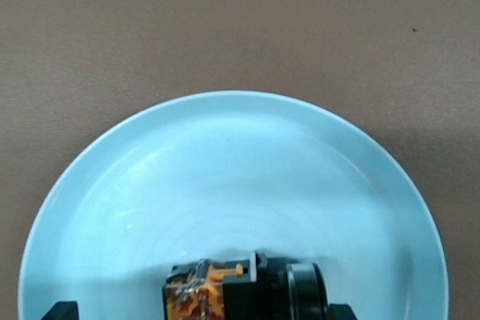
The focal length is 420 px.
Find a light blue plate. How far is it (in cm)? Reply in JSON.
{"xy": [212, 174], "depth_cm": 19.0}
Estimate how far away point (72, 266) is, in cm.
18.9
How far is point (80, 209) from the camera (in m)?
0.185
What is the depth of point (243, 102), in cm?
17.9
